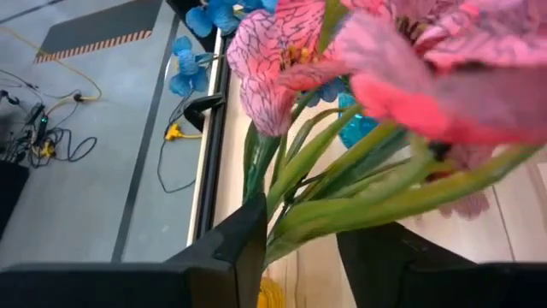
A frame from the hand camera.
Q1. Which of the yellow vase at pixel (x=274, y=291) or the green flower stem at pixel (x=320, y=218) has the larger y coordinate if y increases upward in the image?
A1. the green flower stem

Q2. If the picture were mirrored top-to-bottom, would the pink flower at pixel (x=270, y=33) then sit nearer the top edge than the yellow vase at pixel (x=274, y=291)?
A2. no

